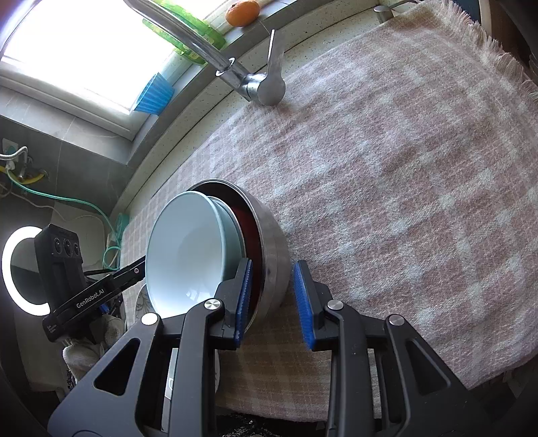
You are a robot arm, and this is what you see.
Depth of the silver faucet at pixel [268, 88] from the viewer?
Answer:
Approx. 22.2 cm
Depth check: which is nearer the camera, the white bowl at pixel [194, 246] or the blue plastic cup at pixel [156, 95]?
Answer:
The white bowl
